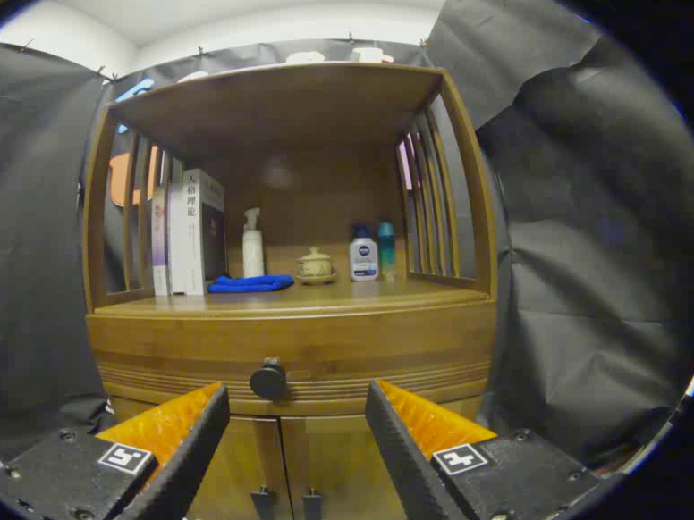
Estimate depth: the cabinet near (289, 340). 29.2 cm
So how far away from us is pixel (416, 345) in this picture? 30.4 cm
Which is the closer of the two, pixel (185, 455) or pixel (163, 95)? pixel (185, 455)
